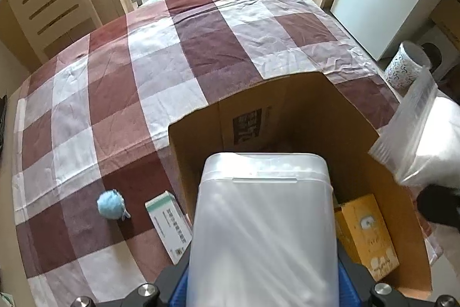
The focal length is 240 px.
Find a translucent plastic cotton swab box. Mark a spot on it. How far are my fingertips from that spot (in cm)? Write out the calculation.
Where the fingertips would meet: pixel (265, 244), depth ≈ 13.1 cm
Translucent plastic cotton swab box: pixel (264, 247), depth ≈ 8.9 cm
Forward = object depth - fingertip depth = 8.9 - 13.1 = -4.2 cm
Right of the fingertips ≈ 0.0 cm
Down from the fingertips ≈ -1.0 cm
Total distance = √(forward² + right² + down²) = √((-4.2)² + 0.0² + (-1.0)²) = 4.3 cm
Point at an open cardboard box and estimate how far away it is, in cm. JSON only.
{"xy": [348, 109], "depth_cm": 19.8}
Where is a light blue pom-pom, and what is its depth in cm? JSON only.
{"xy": [109, 207], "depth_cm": 27.6}
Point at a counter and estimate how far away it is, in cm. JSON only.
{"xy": [117, 97], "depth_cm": 34.6}
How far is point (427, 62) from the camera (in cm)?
109.8
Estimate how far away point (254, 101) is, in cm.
20.1
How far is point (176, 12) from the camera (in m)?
0.41
